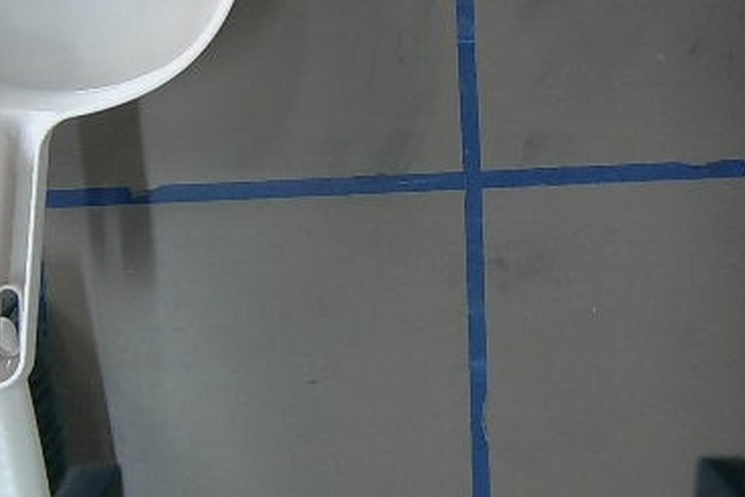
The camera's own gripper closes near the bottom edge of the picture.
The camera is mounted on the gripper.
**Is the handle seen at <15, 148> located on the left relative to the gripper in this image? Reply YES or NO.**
YES

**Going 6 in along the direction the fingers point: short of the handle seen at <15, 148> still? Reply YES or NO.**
YES

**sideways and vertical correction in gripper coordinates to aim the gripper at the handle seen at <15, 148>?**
left: 6.6 in, up: 1.1 in

